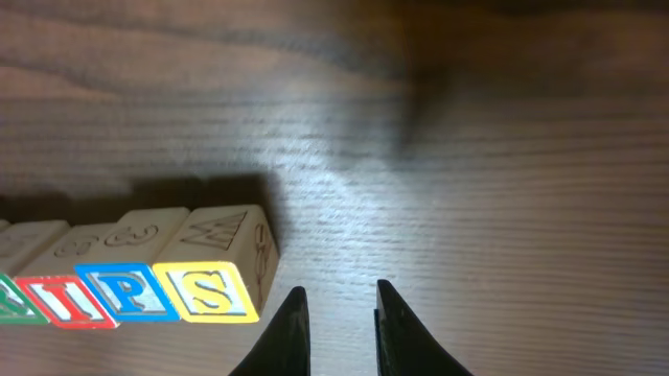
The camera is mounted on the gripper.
The physical width of the cube @ <214, 267> comes out to 0.044 meters.
